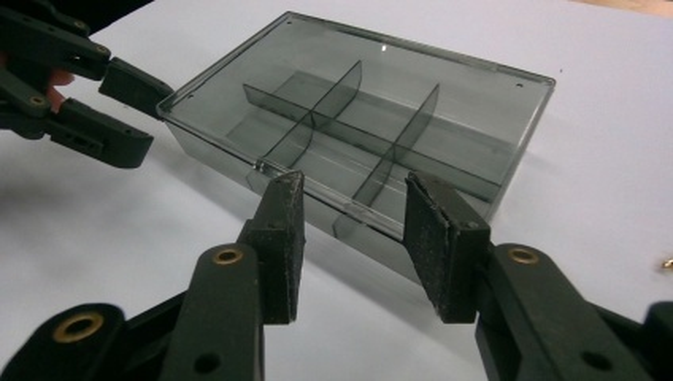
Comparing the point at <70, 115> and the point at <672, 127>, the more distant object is the point at <672, 127>.
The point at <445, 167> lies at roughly 19.5 centimeters from the camera.
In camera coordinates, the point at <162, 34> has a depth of 35.6 centimeters.
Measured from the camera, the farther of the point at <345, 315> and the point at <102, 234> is the point at <102, 234>.
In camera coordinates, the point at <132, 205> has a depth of 22.2 centimeters.
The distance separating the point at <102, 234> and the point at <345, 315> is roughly 15.9 centimeters.
